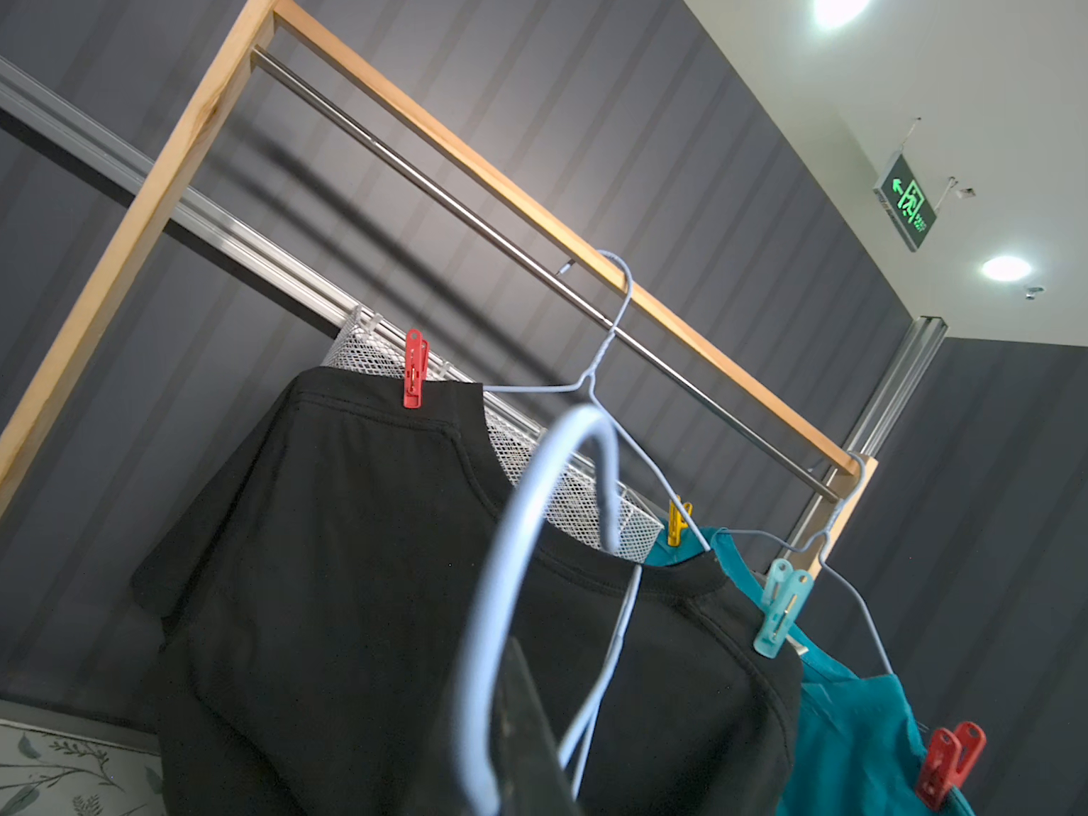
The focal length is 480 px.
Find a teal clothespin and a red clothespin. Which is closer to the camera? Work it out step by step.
Teal clothespin: at (789, 583), depth ≈ 28.9 cm
Red clothespin: at (415, 350), depth ≈ 35.5 cm
Compare the depths: 28.9 < 35.5
Answer: teal clothespin
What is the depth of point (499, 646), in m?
0.086
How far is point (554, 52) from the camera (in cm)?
49.5
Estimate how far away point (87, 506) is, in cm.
44.4
